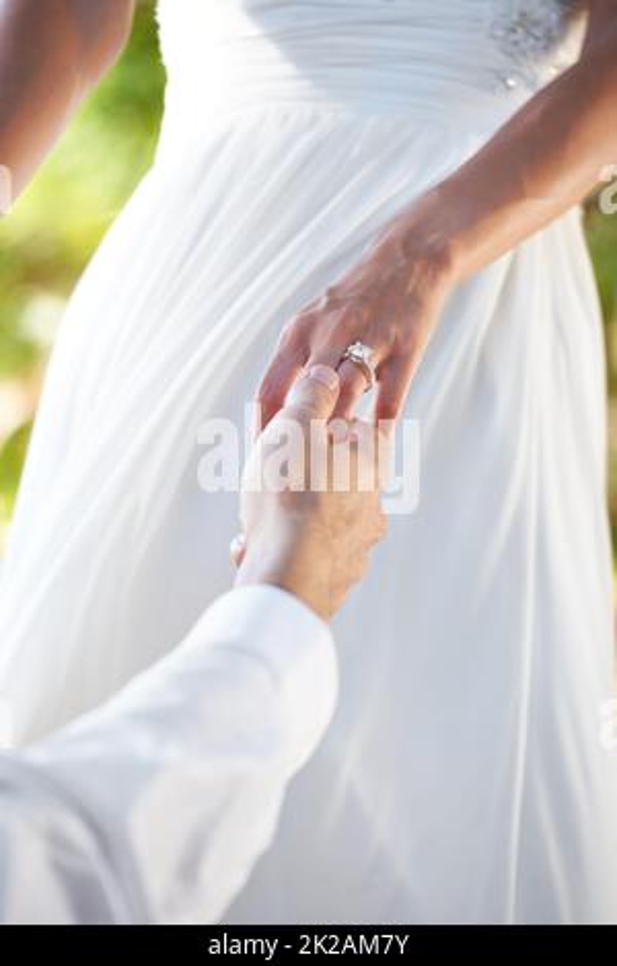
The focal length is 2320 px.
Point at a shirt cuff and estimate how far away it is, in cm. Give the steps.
Position in the image: (282, 654)
Endpoints: (237, 588), (328, 724)
Span in pixels = sqrt((328 - 237)**2 + (724 - 588)**2) = 164 px
Physical span ~ 9.5 cm
Depth = focal length * physical span / span in pixels = 2320 * 9.5 / 164 = 134.4 cm
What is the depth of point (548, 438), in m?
1.959
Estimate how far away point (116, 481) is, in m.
1.824
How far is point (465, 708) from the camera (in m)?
1.801
